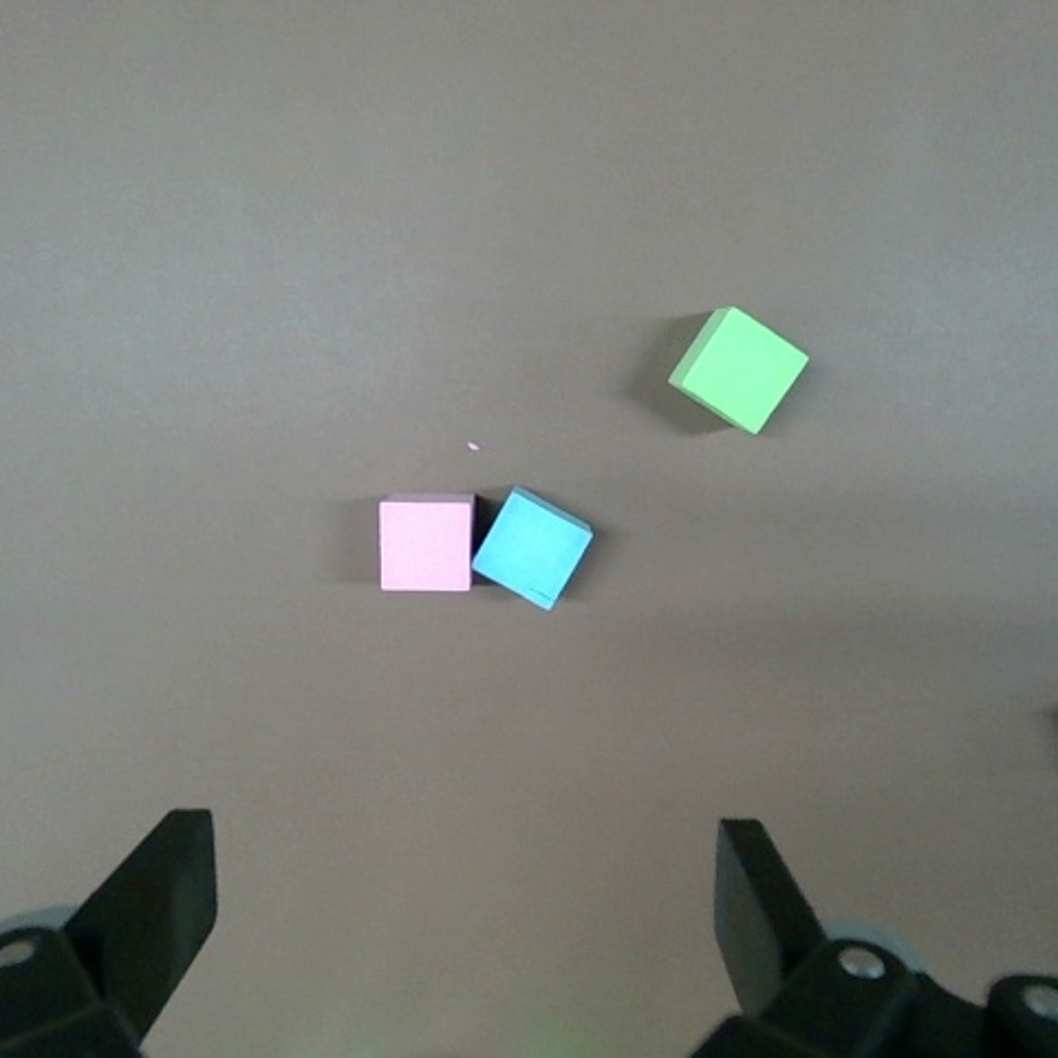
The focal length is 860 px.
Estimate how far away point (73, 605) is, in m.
0.638
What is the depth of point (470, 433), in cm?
61.6
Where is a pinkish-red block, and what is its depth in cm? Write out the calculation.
Position in the image: (428, 530)
Endpoints: (426, 494), (426, 589)
Span in pixels = 589 - 494 = 95 px
Physical span ≈ 6.3 cm
Depth = focal length * physical span / span in pixels = 860 * 6.3 / 95 = 57.0 cm
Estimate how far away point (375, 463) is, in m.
0.620
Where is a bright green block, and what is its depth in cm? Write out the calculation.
Position in the image: (741, 369)
Endpoints: (695, 339), (780, 397)
Span in pixels = sqrt((780 - 695)^2 + (397 - 339)^2) = 103 px
Physical span ≈ 6.7 cm
Depth = focal length * physical span / span in pixels = 860 * 6.7 / 103 = 55.9 cm
